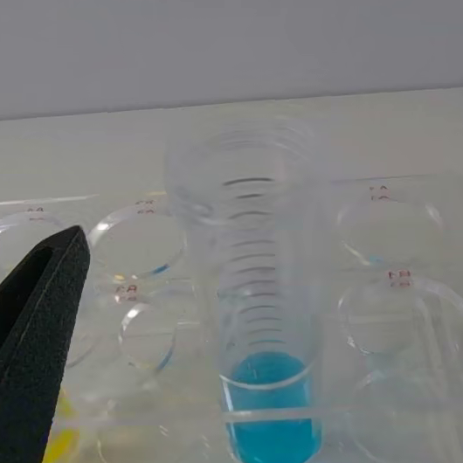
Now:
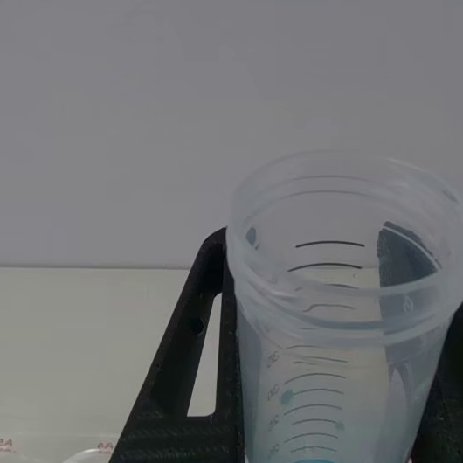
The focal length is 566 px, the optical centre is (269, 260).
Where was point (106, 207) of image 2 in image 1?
[51, 36]
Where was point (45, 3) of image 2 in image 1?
out of view
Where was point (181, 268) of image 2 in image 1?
[145, 107]
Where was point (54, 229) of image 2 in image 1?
[0, 69]
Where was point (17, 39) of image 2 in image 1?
out of view
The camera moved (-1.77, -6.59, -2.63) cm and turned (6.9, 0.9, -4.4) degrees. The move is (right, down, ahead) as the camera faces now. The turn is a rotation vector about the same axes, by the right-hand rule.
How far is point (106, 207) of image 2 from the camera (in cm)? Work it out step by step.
Match in image 1: (51, 36)
Lens distortion: small
Without the rotation = (51, 36) rotated by (-6.9, -0.9, 4.4) degrees = (65, 95)
Disparity in y = 95 - 207 = -112 px
Pixels from centre = 95 - 260 = -165 px
Depth = (focal length × move down - pixels from centre × move ahead) / disparity = (566 × (-6.59) - (-165) × (-2.63)) / (-112) = (-3729.94 - 433.95) / (-112) = -4163.89 / (-112) = 37.2 cm
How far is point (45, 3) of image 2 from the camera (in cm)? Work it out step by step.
Match in image 1: out of view, so can't triangulate
Depth by eye ≈ 28.7 cm
